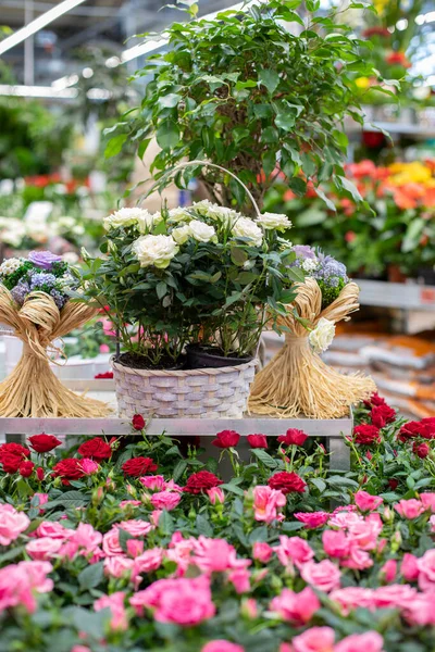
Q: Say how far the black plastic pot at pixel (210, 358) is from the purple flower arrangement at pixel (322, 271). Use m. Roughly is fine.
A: 0.3 meters
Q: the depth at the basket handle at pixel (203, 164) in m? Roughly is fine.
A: It's about 2.0 meters away.
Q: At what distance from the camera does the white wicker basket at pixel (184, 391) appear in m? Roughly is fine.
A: Estimated at 1.9 meters.
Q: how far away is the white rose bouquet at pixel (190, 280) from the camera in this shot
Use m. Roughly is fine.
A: The camera is 1.8 meters from the white rose bouquet at pixel (190, 280).
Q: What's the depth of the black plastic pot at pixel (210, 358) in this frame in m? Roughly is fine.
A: Maybe 1.9 meters.
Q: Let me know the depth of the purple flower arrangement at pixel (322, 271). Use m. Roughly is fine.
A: The camera is 2.0 meters from the purple flower arrangement at pixel (322, 271).
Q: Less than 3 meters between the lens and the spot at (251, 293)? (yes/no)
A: yes
